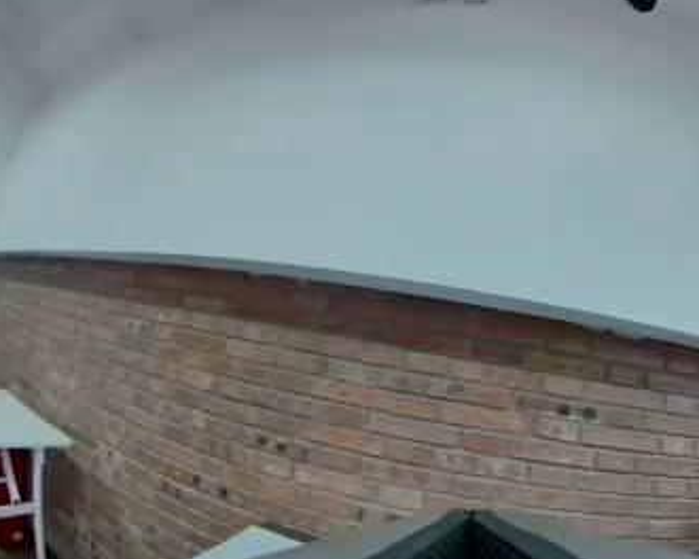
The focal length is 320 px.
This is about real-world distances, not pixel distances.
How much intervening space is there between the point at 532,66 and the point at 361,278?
89.6 cm

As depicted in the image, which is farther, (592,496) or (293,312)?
(293,312)

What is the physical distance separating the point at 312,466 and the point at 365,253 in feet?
1.811

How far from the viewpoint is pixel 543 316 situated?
653 mm

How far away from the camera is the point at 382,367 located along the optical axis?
796 millimetres

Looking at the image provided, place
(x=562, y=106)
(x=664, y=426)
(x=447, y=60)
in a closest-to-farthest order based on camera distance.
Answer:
(x=664, y=426)
(x=562, y=106)
(x=447, y=60)

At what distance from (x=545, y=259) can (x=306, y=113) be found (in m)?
0.853

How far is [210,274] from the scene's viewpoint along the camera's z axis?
1096 mm

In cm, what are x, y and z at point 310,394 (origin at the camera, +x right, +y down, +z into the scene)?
(-11.3, 29.5, 83.1)

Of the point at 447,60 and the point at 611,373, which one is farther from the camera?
the point at 447,60

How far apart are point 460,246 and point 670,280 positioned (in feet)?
1.734

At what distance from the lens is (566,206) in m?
0.667

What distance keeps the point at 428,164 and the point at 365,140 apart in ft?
0.674

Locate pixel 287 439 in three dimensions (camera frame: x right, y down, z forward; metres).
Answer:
(-0.185, 0.407, 0.806)

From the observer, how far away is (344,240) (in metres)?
0.811

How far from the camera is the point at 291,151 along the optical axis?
992mm

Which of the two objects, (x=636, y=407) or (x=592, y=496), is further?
(x=636, y=407)

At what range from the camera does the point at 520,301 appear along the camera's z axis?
0.633 m

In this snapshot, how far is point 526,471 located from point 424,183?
2.509 feet

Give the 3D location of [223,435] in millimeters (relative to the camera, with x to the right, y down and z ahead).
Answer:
(-382, 417, 873)

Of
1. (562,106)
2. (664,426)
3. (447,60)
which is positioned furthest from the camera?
(447,60)

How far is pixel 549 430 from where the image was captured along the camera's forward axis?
0.595m

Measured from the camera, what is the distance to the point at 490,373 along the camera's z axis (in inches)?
27.56
